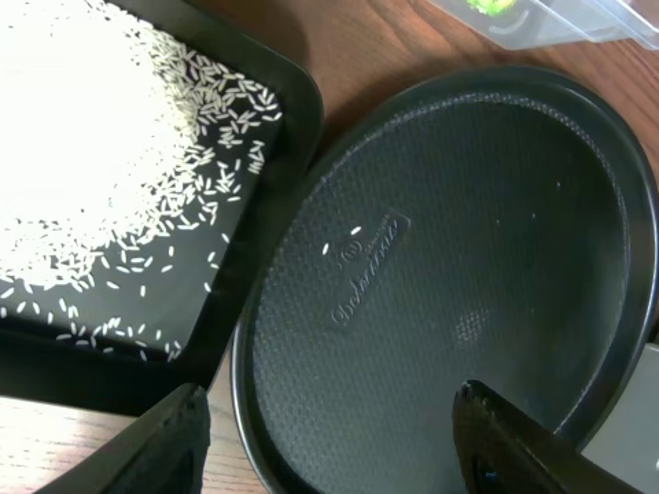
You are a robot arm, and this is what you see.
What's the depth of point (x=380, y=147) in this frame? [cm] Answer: 27.0 cm
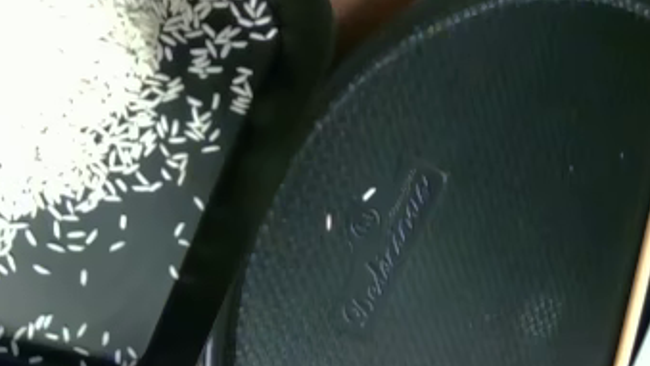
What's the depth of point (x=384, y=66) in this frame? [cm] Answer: 26.5 cm
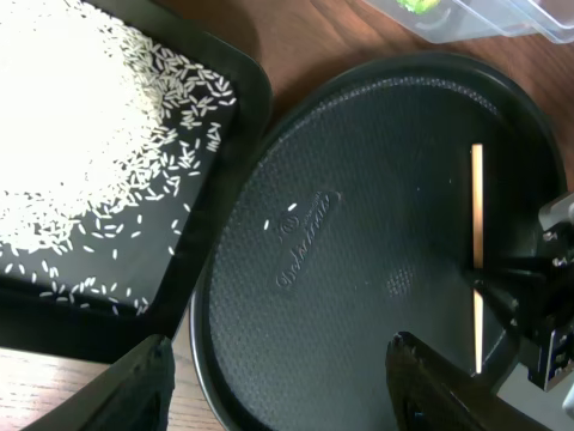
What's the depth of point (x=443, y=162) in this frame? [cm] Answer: 31.9 cm
